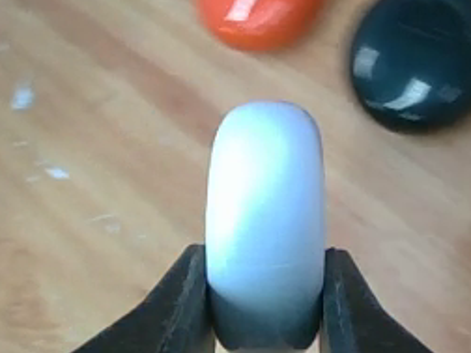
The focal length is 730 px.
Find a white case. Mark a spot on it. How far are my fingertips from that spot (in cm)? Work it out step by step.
Where the fingertips would meet: at (271, 268), depth ≈ 14.9 cm
White case: at (266, 195), depth ≈ 12.0 cm
Ahead = object depth - fingertip depth = 12.0 - 14.9 = -2.9 cm
Right of the fingertips ≈ 0.0 cm
Down from the fingertips ≈ -1.6 cm
Total distance = sqrt(ahead^2 + right^2 + down^2) = sqrt((-2.9)^2 + 0.0^2 + (-1.6)^2) = 3.3 cm
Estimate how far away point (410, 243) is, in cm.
23.0
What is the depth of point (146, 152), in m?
0.28
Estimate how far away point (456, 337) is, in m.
0.22
